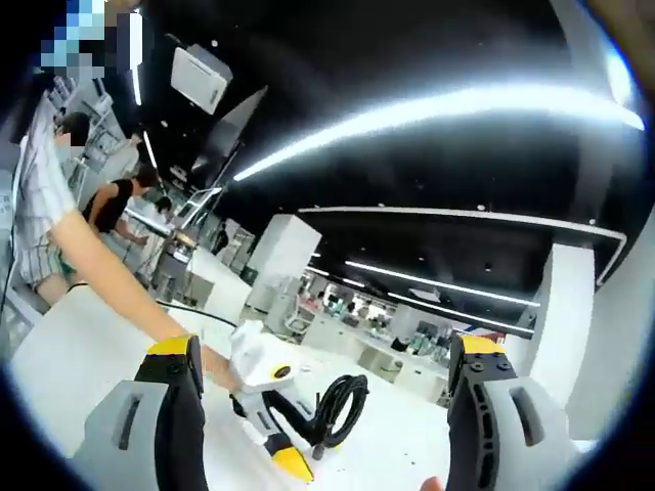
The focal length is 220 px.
**what is distance of the black coil at column 338, row 404 to the camera
Use meters. Answer in JSON.**
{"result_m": 0.16}

**how far is it point column 292, row 248 to the black coil at column 338, row 404
Use meters. Answer in JSON.**
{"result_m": 4.61}

**depth of point column 274, row 374
Use meters. Answer in JSON.**
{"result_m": 0.21}

**Quick one: depth of point column 370, row 134? Use meters. Answer in JSON.**
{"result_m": 2.18}

**Depth order question: does point column 275, row 100 come after point column 278, row 382 going away from the camera? Answer in JSON.**
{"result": true}

